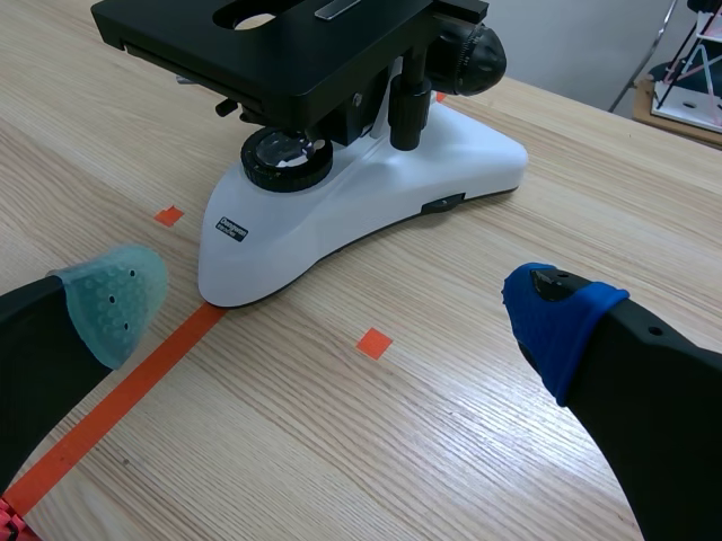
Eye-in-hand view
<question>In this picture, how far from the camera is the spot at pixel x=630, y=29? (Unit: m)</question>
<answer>1.161</answer>
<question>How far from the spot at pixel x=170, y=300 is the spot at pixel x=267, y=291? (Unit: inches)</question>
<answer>3.1</answer>
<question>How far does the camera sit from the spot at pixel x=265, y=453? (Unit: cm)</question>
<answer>26.7</answer>
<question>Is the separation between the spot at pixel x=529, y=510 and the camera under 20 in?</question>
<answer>yes</answer>
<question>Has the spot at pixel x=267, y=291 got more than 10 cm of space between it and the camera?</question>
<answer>yes</answer>
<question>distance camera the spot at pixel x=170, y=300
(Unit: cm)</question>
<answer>32.8</answer>
